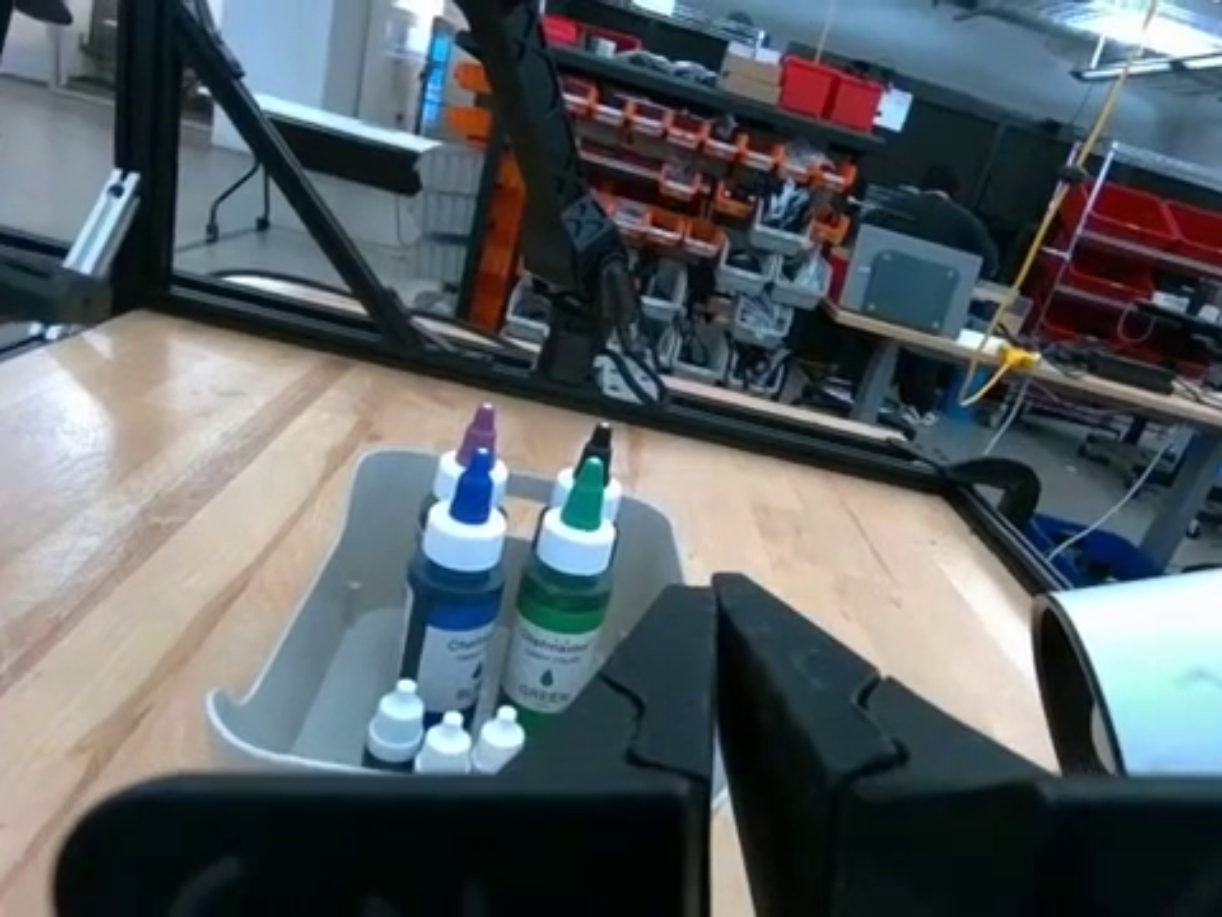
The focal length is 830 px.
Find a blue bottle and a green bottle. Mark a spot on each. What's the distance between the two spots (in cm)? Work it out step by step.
Blue bottle: pixel (454, 574), depth ≈ 28.1 cm
Green bottle: pixel (566, 584), depth ≈ 29.4 cm
Difference in the image plane ≈ 3.7 cm
Depth difference = 29.4 − 28.1 = 1.3 cm
Distance = √(difference in the image plane² + depth difference²) = √(3.7² + 1.3²) = 3.9 cm
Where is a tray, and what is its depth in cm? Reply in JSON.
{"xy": [296, 727], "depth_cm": 29.7}
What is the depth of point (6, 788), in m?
0.257
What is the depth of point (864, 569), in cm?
57.5
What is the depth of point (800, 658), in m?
0.080
